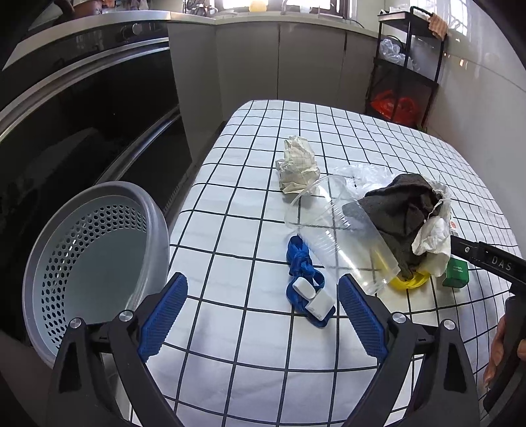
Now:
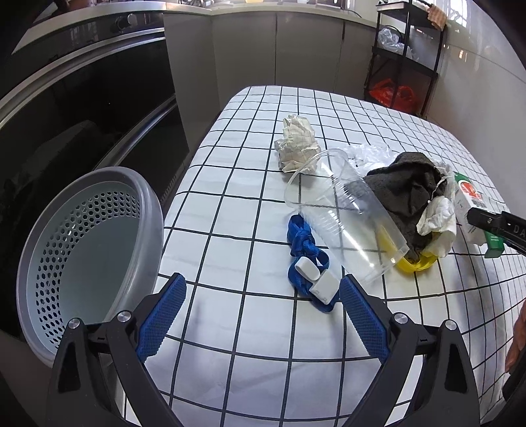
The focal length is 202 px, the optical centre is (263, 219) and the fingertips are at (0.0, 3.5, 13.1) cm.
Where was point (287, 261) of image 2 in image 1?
[286, 280]
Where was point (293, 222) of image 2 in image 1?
[292, 243]
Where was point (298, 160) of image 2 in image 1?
[298, 182]
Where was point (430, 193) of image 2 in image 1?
[425, 215]
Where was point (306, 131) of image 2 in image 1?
[306, 153]
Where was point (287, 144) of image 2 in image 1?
[288, 166]
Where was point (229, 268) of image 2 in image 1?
[231, 285]
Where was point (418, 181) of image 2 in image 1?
[414, 203]
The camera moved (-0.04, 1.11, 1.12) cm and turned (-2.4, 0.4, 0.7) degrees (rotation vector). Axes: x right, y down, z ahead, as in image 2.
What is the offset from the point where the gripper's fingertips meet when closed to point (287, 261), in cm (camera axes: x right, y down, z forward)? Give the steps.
Match in image 1: (286, 280)
Lens distortion: small
Corrected for the turn = (286, 280) rotated by (2.4, -0.4, -0.7) degrees = (285, 271)
Disparity in y = 271 − 261 = 10 px
Pixels from centre = 271 − 219 = 52 px
Depth = (focal length × move down − pixels from centre × move ahead) / disparity = (202 × 1.11 − 52 × 1.12) / 10 = (224.22 − 58.24) / 10 = 165.98 / 10 = 16.6 cm
Right of the camera = (x − centre x) × depth / focal length = (287 − 263) × 16.6 / 202 = 2.0 cm
Down from the camera = (y − centre y) × depth / focal length = (261 − 219) × 16.6 / 202 = 3.5 cm
Offset = (right, down, depth) − fingertips = (2.0, 3.5, 16.6) − (0.0, 3.5, 13.1) = (2.0, 0.0, 3.5) cm
Between the fingers? no
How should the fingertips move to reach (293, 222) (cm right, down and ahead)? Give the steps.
Match in image 1: (292, 243)
Lens distortion: small
Corrected for the turn = (292, 243) rotated by (2.4, -0.4, -0.7) degrees = (291, 234)
Disparity in y = 234 − 222 = 12 px
Pixels from centre = 234 − 219 = 15 px
Depth = (focal length × move down − pixels from centre × move ahead) / disparity = (202 × 1.11 − 15 × 1.12) / 12 = (224.22 − 16.8) / 12 = 207.42 / 12 = 17.3 cm
Right of the camera = (x − centre x) × depth / focal length = (293 − 263) × 17.3 / 202 = 2.6 cm
Down from the camera = (y − centre y) × depth / focal length = (222 − 219) × 17.3 / 202 = 0.3 cm
Offset = (right, down, depth) − fingertips = (2.6, 0.3, 17.3) − (0.0, 3.5, 13.1) = (2.6, -3.2, 4.2) cm
Between the fingers? no
